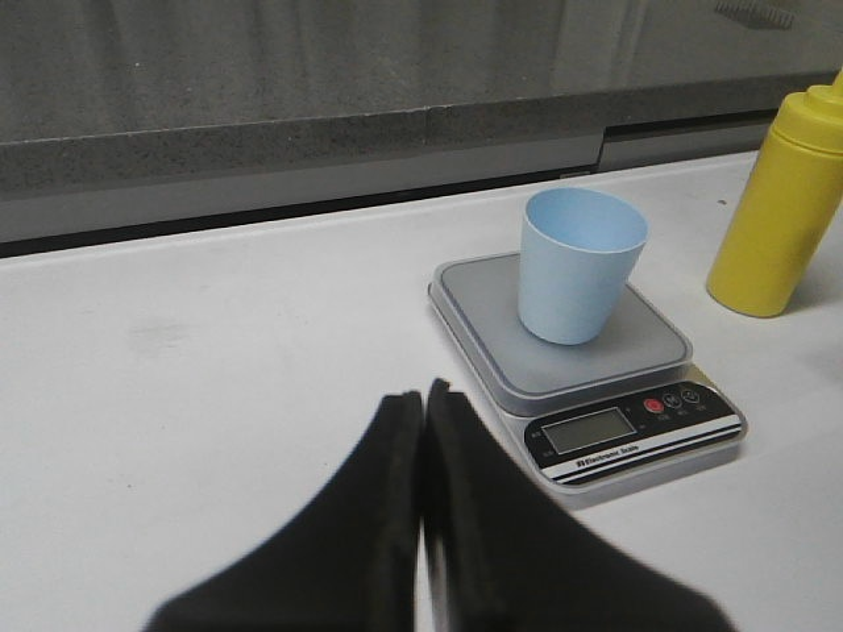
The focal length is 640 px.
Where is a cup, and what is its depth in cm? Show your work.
Pixel: (574, 306)
Edge pixels: (556, 343), (594, 191)
Span in pixels = √((594 - 556)² + (343 - 191)²) = 157 px
Actual span ≈ 10.2 cm
Distance from the camera = focal length · actual span / span in pixels = 640 · 10.2 / 157 = 41.6 cm
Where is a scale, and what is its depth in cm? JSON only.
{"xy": [610, 415], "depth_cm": 39.7}
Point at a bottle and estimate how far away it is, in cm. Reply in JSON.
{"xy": [785, 210], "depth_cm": 46.3}
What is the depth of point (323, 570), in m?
0.065
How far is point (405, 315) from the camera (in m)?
0.494
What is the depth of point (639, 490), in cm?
37.8
